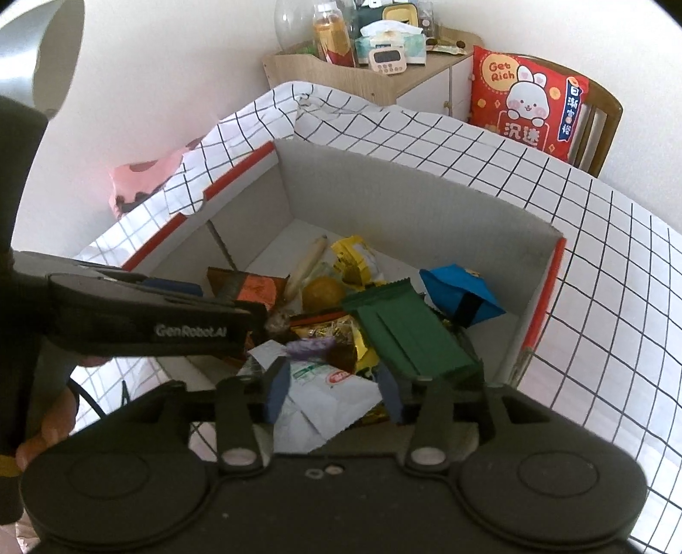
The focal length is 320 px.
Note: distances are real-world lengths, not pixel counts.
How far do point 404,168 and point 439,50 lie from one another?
73.1 cm

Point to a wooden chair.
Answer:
(600,114)

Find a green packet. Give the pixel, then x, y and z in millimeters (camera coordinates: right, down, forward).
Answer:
(405, 338), at (39, 37, 191)

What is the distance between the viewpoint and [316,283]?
0.900 feet

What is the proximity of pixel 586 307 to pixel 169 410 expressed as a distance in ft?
1.13

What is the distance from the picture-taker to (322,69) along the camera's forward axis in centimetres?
54.3

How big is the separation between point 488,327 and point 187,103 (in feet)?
2.27

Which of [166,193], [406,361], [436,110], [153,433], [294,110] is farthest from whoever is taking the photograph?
[436,110]

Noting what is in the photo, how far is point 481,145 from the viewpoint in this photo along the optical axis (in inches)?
16.64

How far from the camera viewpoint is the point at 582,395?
21.0cm

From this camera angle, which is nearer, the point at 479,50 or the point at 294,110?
the point at 294,110

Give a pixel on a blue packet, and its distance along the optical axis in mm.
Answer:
(458, 293), 220 mm

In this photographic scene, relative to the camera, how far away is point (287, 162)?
30.7cm

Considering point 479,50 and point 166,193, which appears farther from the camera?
point 479,50

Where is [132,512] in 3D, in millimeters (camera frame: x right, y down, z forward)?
(-34, 38, 33)

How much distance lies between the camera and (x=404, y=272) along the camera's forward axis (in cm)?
28.8

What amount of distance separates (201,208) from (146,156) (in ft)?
1.42

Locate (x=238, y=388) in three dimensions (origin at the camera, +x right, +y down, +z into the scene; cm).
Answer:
(-2.9, 3.1, 8.4)

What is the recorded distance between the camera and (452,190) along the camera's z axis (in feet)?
0.72

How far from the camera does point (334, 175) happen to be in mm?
284
